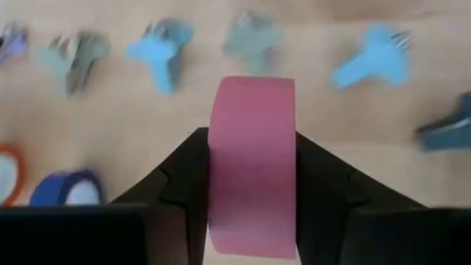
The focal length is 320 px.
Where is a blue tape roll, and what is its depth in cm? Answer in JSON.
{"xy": [69, 188], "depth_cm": 23.7}
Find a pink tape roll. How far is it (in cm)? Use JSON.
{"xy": [251, 135], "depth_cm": 8.4}
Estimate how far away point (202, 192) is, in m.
0.08
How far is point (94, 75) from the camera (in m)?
0.28
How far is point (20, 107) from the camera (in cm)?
29.2
